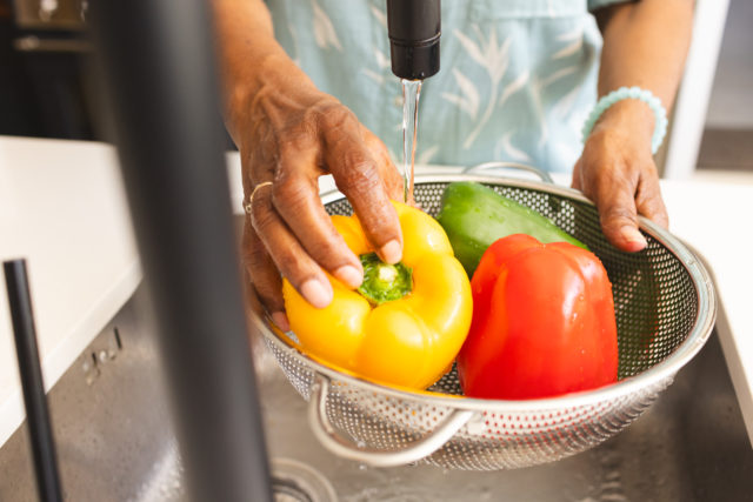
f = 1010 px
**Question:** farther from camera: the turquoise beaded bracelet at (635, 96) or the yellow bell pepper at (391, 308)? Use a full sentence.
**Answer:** Of the turquoise beaded bracelet at (635, 96) and the yellow bell pepper at (391, 308), the one sitting further away is the turquoise beaded bracelet.

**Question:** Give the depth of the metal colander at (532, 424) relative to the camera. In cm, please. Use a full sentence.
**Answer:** From the lens, the metal colander at (532, 424) is about 46.3 centimeters away.

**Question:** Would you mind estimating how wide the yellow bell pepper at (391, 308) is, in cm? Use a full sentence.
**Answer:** The physical width of the yellow bell pepper at (391, 308) comes out to 8.6 centimeters.

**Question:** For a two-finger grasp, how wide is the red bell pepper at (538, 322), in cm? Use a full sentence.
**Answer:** The real-world width of the red bell pepper at (538, 322) is close to 8.5 centimeters.

